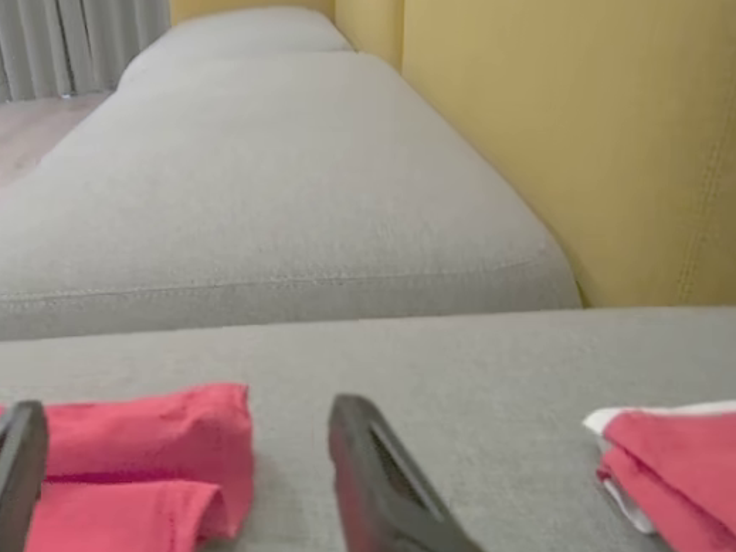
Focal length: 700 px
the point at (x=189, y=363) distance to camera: 0.34 m.
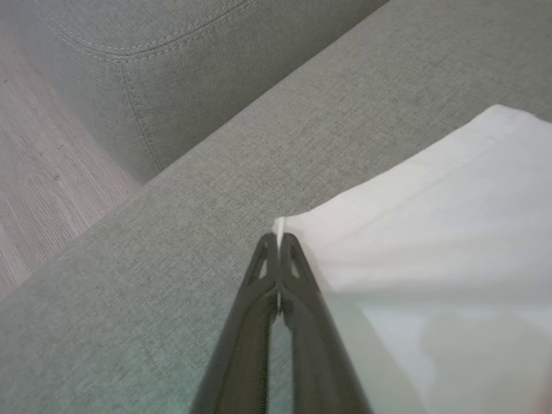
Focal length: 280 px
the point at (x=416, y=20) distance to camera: 0.18 m.
